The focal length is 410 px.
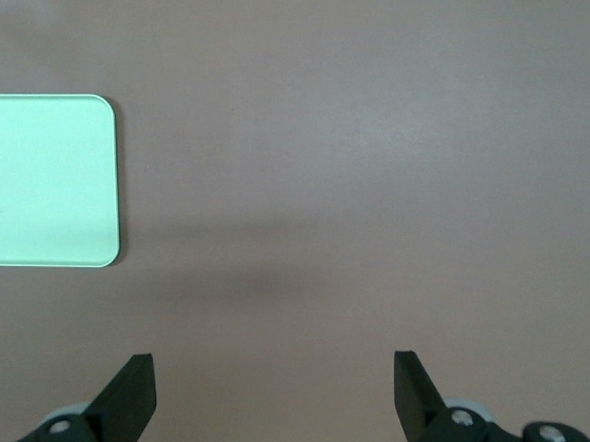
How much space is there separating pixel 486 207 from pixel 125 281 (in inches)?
22.40

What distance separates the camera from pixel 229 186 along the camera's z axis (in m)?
0.623

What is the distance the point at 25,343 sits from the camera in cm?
67.2

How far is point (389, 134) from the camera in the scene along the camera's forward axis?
1.970ft

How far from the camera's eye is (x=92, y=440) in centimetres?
10.1

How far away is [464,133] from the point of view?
0.594 m

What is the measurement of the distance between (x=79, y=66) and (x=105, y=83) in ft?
0.155

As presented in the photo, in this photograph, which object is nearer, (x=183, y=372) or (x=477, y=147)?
(x=477, y=147)

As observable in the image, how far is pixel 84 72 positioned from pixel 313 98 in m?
0.348

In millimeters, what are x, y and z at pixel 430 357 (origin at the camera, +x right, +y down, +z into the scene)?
(213, 214, 640)

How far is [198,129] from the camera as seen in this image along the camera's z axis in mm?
614

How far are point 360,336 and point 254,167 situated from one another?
1.016 feet

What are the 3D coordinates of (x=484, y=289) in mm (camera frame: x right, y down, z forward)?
(291, 106, 622)

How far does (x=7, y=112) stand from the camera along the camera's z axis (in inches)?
24.50

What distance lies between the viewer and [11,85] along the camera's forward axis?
0.620 metres

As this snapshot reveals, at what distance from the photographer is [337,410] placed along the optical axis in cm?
65.9

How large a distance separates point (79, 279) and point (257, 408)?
0.353 meters

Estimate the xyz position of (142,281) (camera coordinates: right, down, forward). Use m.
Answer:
(-0.240, 0.095, 0.649)

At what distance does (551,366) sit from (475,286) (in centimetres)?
17.8

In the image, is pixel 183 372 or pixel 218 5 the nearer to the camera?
pixel 218 5
